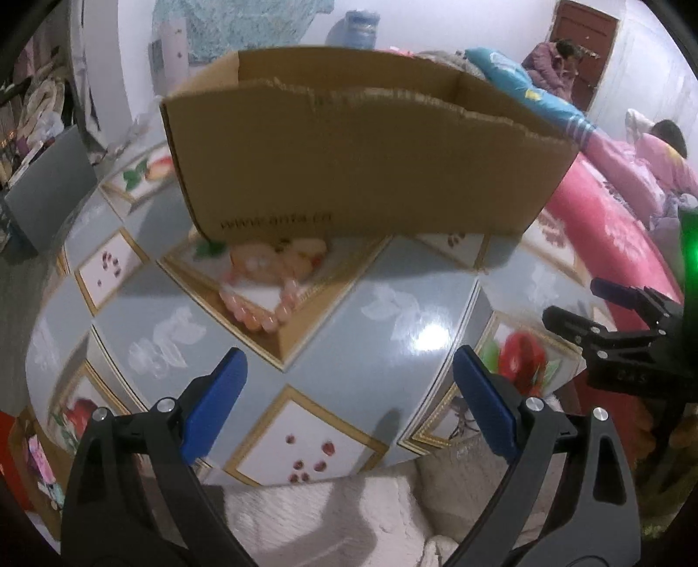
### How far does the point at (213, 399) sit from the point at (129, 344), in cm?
about 10.5 centimeters

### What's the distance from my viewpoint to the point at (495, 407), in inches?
about 2.8 inches

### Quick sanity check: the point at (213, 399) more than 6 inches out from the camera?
no

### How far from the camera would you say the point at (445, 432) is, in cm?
about 13.1 centimeters

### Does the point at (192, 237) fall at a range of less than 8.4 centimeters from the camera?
no

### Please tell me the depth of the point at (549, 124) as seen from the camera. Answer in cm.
about 16.6 centimeters

